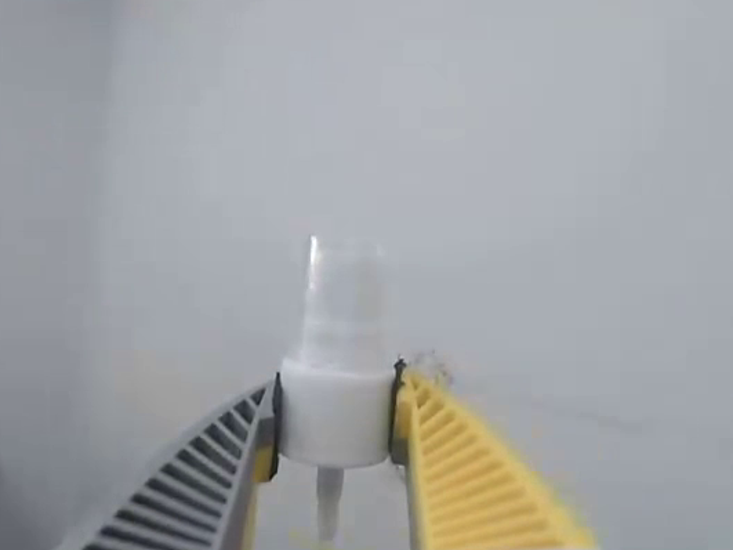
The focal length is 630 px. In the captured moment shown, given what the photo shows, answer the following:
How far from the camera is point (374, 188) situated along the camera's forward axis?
68.9 centimetres

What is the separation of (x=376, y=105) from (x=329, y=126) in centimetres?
6.7

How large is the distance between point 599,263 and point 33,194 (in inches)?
37.21

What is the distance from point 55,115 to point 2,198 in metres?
0.181

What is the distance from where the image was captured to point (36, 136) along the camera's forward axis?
1.071 meters

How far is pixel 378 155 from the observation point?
0.685 metres

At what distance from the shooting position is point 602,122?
0.544 meters

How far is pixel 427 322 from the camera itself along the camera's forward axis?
64.7 centimetres

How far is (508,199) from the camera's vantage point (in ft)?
1.949

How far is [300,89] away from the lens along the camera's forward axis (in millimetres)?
754

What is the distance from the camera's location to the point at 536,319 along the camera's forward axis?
577 mm

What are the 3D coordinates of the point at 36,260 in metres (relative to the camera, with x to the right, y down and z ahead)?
(-0.564, -0.025, 1.075)

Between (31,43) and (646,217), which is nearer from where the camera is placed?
(646,217)

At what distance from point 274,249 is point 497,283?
0.991 feet

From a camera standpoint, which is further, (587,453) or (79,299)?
(79,299)

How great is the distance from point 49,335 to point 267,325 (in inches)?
19.89

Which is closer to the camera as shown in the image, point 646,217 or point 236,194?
point 646,217

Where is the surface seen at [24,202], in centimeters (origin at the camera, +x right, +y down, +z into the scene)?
(-59.0, -12.5, 108.4)

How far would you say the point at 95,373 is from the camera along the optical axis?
3.294ft

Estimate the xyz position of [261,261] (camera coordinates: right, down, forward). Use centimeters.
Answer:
(-13.2, -1.7, 79.0)

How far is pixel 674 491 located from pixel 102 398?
823 millimetres

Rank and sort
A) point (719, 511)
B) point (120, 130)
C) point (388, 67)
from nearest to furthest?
point (719, 511) → point (388, 67) → point (120, 130)

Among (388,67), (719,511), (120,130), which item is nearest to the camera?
(719,511)
